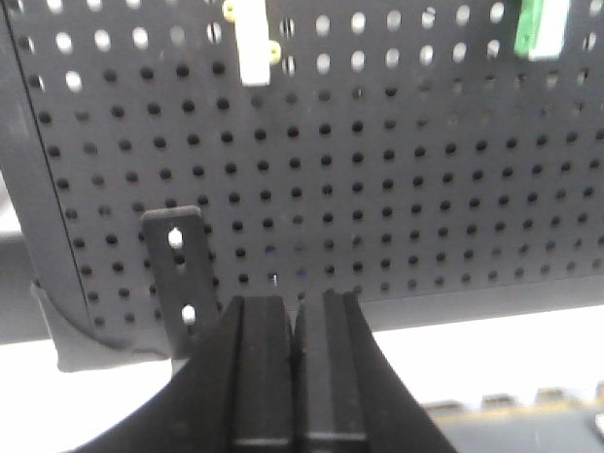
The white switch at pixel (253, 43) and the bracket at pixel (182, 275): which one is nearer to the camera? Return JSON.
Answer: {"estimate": "white switch"}
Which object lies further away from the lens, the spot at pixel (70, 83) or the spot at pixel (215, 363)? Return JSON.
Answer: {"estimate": "spot at pixel (70, 83)"}
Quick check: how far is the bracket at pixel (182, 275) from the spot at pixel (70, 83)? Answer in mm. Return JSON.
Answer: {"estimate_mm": 107}
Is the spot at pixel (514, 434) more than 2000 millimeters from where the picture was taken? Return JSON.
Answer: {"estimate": false}
